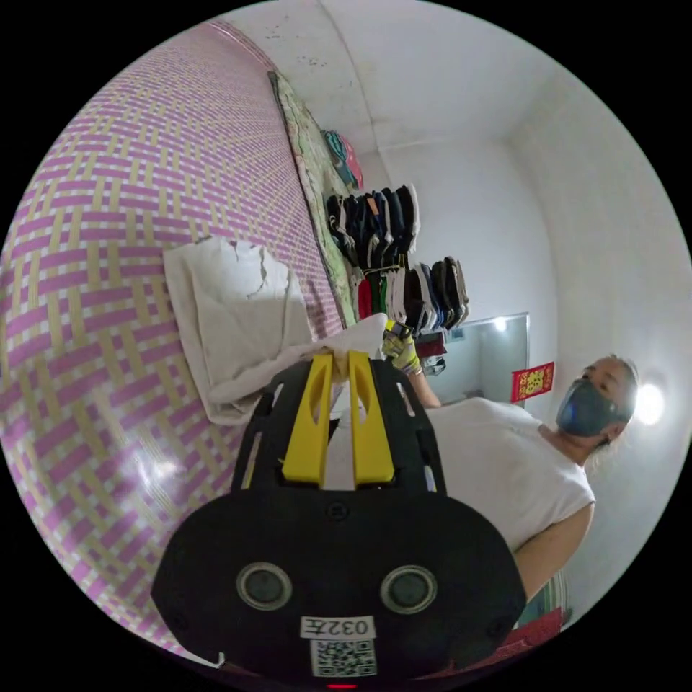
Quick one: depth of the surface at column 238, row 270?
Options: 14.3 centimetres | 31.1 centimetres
31.1 centimetres
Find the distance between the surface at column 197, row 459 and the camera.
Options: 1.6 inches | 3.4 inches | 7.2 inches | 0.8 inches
7.2 inches
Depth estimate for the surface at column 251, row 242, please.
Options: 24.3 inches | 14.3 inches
14.3 inches
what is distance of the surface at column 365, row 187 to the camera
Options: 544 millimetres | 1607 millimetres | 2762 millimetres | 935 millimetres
1607 millimetres
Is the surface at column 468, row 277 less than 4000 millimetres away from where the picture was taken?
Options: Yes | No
Yes
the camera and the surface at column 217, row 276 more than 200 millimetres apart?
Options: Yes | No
Yes
